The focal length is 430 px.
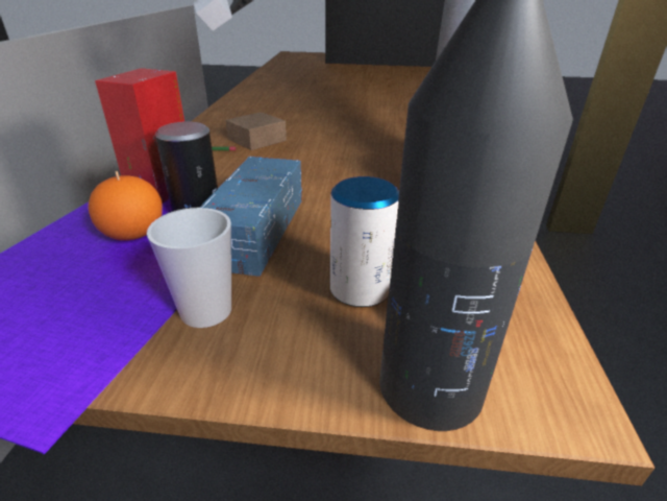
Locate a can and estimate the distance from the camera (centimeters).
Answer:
[362, 239], 40.5 centimeters

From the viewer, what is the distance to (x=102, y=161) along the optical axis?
1236mm

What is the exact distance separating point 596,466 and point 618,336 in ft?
3.898

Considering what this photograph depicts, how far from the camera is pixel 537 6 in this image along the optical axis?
0.204m

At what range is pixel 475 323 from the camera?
10.76 inches

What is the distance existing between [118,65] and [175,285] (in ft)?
3.818

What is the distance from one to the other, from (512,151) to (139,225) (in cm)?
44.8

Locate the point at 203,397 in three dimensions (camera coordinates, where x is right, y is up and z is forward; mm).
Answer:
(-107, -121, 359)

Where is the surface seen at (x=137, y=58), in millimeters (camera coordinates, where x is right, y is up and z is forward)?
(-621, 605, 1373)

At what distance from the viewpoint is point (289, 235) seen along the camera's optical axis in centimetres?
57.5

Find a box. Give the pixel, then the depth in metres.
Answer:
(140, 119), 0.568 metres

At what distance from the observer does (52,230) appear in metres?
0.574

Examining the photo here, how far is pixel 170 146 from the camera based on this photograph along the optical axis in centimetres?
52.9

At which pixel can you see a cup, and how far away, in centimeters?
(196, 265), 37.8 centimeters

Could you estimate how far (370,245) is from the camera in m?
0.409

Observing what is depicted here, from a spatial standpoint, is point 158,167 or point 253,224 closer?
point 253,224

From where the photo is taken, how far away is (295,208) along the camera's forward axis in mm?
618

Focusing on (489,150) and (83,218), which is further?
(83,218)

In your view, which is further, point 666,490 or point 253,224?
point 666,490

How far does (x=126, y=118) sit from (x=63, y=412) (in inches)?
15.19
